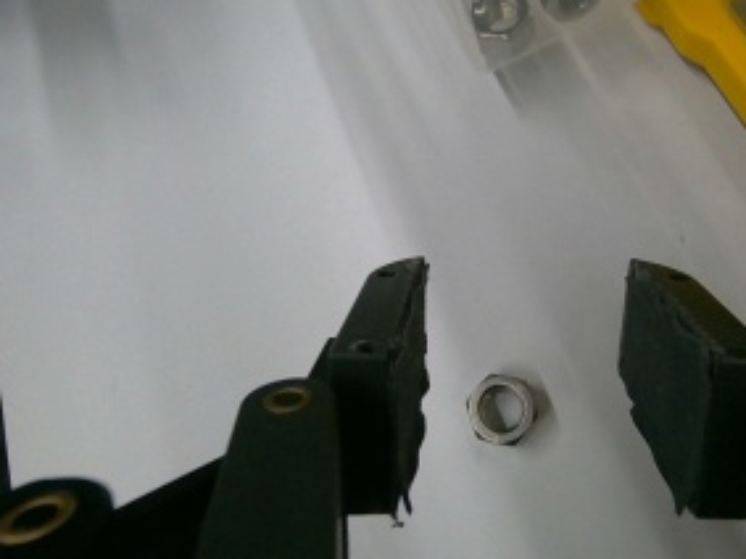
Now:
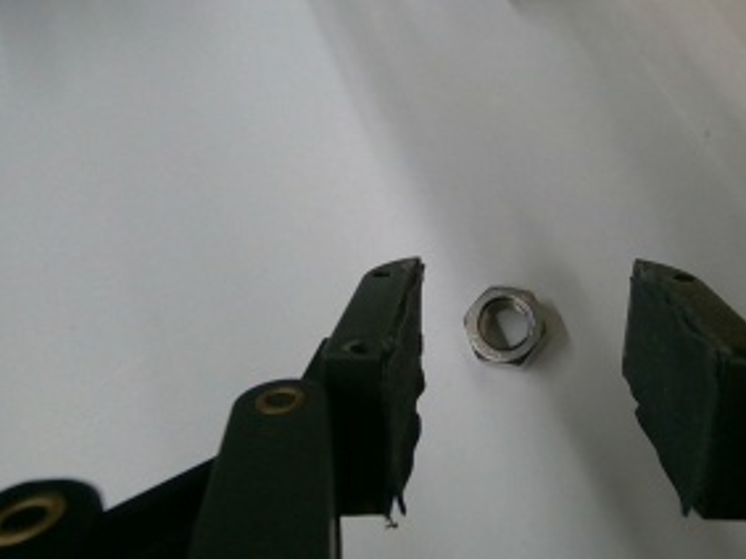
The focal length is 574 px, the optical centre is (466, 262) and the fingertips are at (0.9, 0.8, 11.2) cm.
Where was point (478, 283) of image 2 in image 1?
[478, 371]
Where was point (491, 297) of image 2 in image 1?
[490, 384]
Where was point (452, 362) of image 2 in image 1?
[454, 438]
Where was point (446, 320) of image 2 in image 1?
[449, 398]
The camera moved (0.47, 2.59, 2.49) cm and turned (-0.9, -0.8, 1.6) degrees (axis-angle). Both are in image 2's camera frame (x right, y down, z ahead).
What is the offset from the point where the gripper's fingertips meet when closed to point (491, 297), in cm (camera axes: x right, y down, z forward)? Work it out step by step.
Match in image 1: (490, 384)
Lens distortion: small
Without the rotation = (490, 384) rotated by (0.9, 0.8, -1.6) degrees = (501, 374)
Disparity in y = 374 - 297 = 77 px
Pixels from centre = 374 - 262 = 112 px
Depth = (focal length * move down - pixels from centre * move ahead) / disparity = (574 * 2.59 - 112 * 2.49) / 77 = (1486.66 - 278.88) / 77 = 1207.78 / 77 = 15.7 cm
Right of the camera = (x - centre x) * depth / focal length = (491 - 466) * 15.7 / 574 = 0.7 cm
Down from the camera = (y - centre y) * depth / focal length = (297 - 262) * 15.7 / 574 = 1.0 cm
From the fingertips = (right, down, depth) - fingertips = (0.7, 1.0, 15.7) - (0.9, 0.8, 11.2) = (-0.2, 0.2, 4.5) cm
Between the fingers? no
